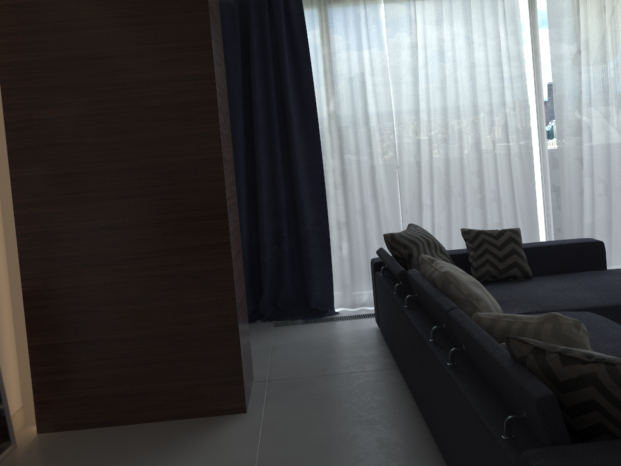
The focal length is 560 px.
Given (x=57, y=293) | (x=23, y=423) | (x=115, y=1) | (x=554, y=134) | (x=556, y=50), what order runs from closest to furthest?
(x=115, y=1)
(x=57, y=293)
(x=23, y=423)
(x=556, y=50)
(x=554, y=134)

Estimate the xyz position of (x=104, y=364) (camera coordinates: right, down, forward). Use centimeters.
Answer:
(-102, 65, 286)

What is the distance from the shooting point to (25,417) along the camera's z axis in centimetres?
301

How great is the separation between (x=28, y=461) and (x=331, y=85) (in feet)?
10.3

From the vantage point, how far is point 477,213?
4.55 meters

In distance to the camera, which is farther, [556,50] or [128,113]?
[556,50]

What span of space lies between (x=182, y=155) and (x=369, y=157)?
2031mm

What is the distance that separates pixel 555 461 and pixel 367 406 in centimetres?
159

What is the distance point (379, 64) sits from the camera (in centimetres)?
437

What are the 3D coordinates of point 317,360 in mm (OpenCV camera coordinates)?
(46, 783, 3556)

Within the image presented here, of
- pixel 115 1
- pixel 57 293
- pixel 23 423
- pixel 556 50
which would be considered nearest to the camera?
pixel 115 1

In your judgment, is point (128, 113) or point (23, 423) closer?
point (128, 113)

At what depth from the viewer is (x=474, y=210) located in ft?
15.0

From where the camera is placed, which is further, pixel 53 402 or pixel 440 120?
pixel 440 120

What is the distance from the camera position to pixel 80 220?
2.77 m

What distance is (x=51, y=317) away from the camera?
283cm

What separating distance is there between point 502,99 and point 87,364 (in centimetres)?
350

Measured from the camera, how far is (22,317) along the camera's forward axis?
9.67 feet

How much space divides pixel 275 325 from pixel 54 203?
2079 millimetres

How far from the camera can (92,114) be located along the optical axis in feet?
8.88

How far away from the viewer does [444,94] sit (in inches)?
172

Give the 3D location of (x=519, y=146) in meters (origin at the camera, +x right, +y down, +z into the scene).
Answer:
(1.69, -0.70, 4.46)

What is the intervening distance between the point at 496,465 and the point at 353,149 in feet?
10.4
